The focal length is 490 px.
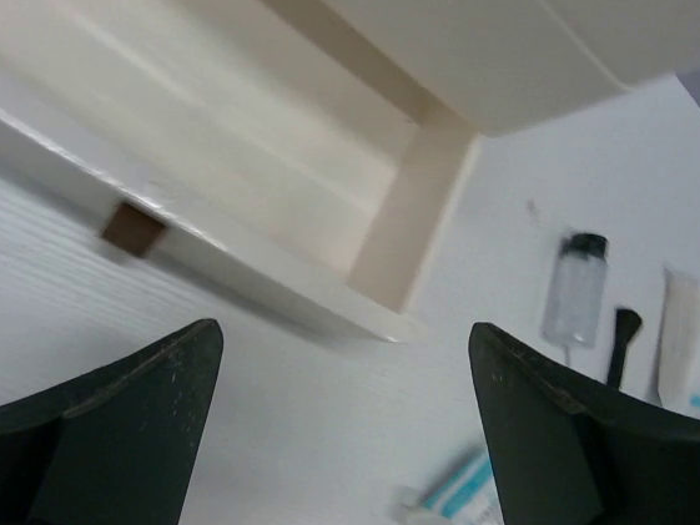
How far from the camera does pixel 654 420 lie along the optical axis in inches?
2.78

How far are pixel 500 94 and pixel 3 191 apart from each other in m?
0.230

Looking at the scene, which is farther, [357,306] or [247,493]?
[247,493]

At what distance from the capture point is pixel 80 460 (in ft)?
0.254

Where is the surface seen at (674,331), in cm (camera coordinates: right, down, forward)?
(31.9, 6.7, 46.4)

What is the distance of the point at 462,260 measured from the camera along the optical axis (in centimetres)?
34.8

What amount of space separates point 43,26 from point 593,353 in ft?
1.458

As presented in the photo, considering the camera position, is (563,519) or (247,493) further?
(247,493)

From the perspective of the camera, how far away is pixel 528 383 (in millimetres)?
97

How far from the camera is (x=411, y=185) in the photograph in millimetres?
295

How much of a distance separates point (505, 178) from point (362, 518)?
0.864ft

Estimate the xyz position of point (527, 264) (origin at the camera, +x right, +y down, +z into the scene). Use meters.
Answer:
(0.141, 0.002, 0.383)

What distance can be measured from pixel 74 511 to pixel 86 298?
0.173 meters

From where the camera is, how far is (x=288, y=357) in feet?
0.905

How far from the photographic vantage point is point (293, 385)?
0.276 metres

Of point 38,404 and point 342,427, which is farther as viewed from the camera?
point 342,427

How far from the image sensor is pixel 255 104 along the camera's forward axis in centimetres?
27.8
